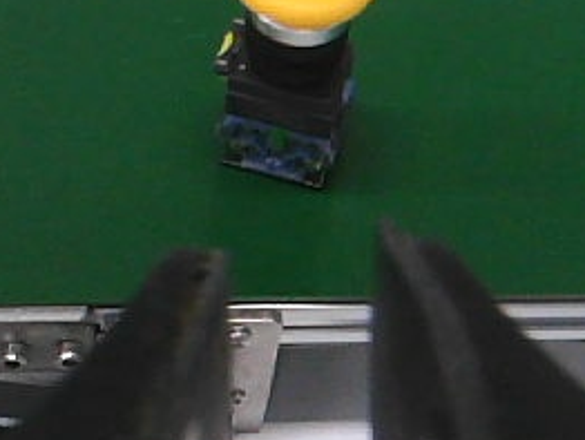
depth at the point at [81, 186]: 32.7cm.
camera proximity the point at [12, 231] vs the point at [365, 376]: The point at [12, 231].
proximity winner the point at [382, 139] vs the point at [414, 409]: The point at [414, 409].
the point at [144, 336] range from camera: 9.6cm.
camera range to the point at [557, 311]: 32.1cm.
true distance the point at [81, 186] to the point at [365, 376]: 11.4cm.
